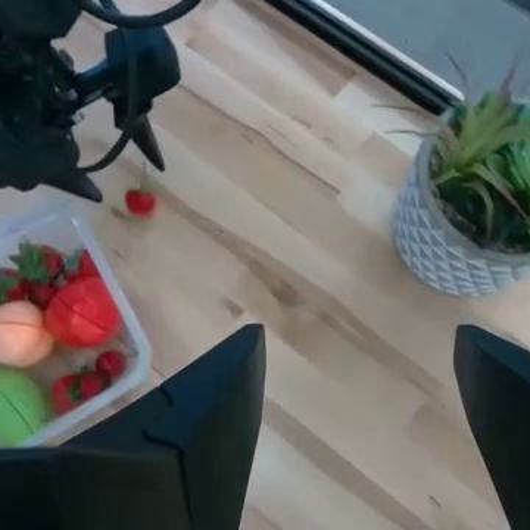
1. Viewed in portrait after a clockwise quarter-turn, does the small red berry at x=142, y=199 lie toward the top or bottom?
Top.
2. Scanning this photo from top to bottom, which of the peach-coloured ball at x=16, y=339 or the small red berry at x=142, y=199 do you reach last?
The peach-coloured ball.
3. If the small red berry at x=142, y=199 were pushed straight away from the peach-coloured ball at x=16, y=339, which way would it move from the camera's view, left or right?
Right.
